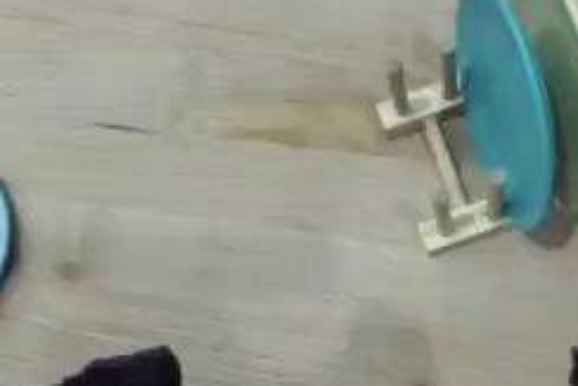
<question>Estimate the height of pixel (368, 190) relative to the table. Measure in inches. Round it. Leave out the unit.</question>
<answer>0</answer>
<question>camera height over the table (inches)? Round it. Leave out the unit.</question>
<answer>17</answer>
